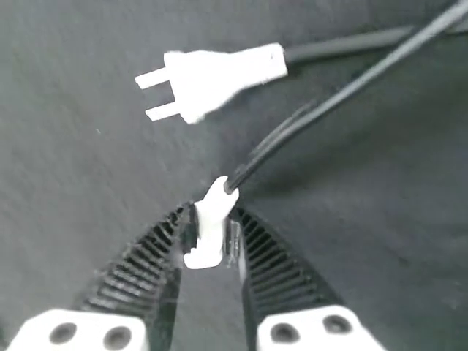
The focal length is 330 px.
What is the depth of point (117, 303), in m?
0.084
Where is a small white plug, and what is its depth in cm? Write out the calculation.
Pixel: (205, 78)
Endpoints: (209, 51), (213, 109)
Span in pixels = √((213 - 209)² + (109 - 51)²) = 58 px
True span ≈ 2.0 cm
Distance = focal length × true span / span in pixels = 330 × 2.0 / 58 = 11.4 cm
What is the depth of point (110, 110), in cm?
14.3
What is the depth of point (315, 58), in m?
0.114
